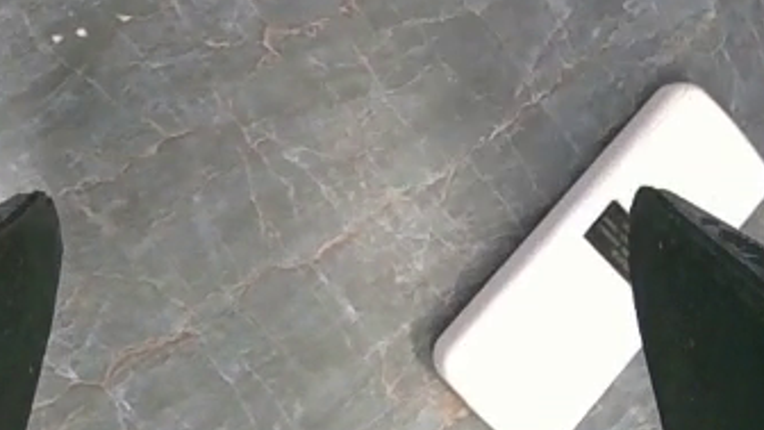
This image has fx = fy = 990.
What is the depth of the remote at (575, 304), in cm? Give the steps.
Actual size: about 13.3 cm
Edge pixels: (479, 415), (734, 124)
Size in pixels = sqrt((734 - 479)^2 + (415 - 124)^2) = 387 px
Depth = focal length * actual size / size in pixels = 990 * 13.3 / 387 = 34.0 cm
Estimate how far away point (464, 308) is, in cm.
32.9
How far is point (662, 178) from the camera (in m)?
0.336
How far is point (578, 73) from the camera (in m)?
0.344
